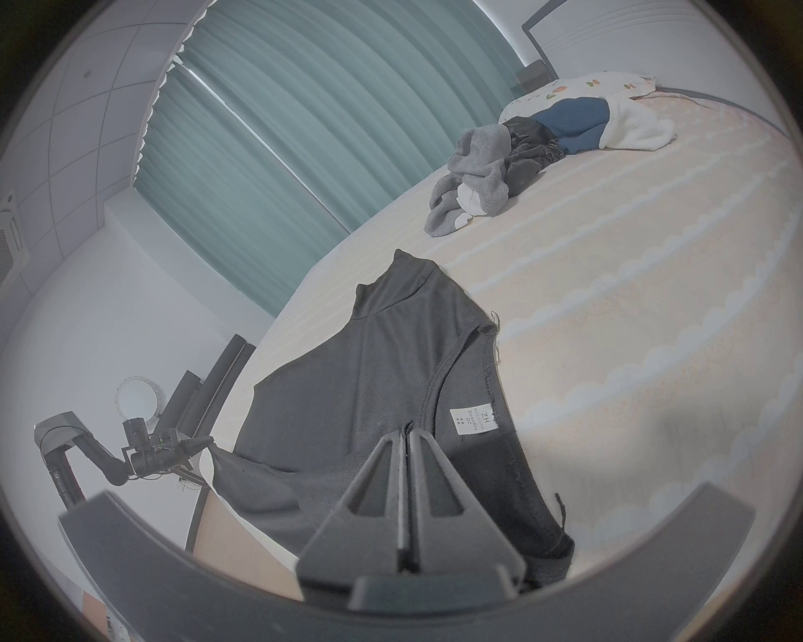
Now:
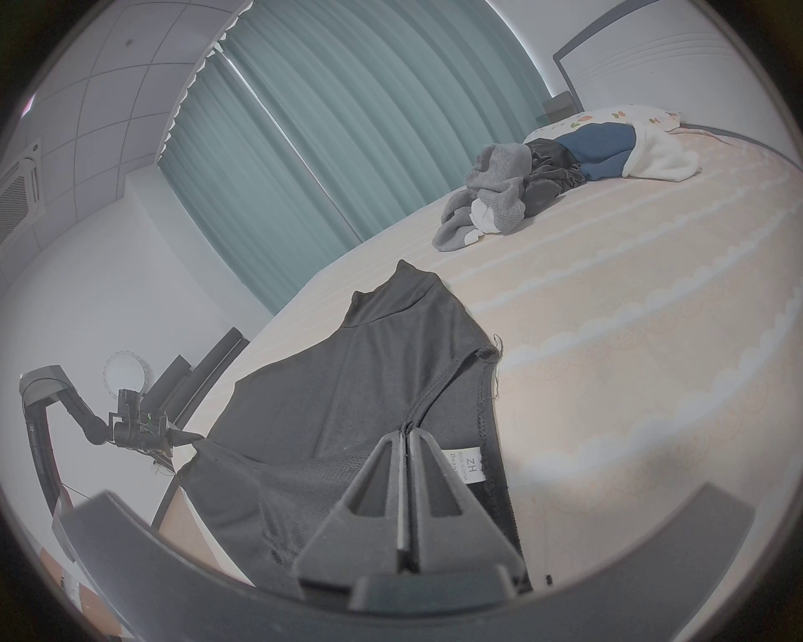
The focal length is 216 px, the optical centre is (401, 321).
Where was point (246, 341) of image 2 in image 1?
[251, 346]
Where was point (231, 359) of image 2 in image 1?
[240, 365]
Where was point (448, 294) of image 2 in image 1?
[447, 279]
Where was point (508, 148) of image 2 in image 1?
[487, 131]
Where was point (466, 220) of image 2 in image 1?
[454, 204]
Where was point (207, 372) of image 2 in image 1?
[217, 382]
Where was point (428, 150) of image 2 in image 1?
[406, 132]
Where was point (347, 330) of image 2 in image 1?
[357, 322]
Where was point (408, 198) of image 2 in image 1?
[392, 182]
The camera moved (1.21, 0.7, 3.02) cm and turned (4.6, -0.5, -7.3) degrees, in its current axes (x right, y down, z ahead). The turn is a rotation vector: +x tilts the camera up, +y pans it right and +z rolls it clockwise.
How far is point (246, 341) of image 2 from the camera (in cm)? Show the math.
Same point in image 1: (251, 346)
Lens distortion: too large to triangulate
Estimated depth ≈ 204.5 cm
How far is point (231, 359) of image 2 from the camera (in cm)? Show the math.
Same point in image 1: (240, 365)
Lens distortion: too large to triangulate
Estimated depth ≈ 185.7 cm
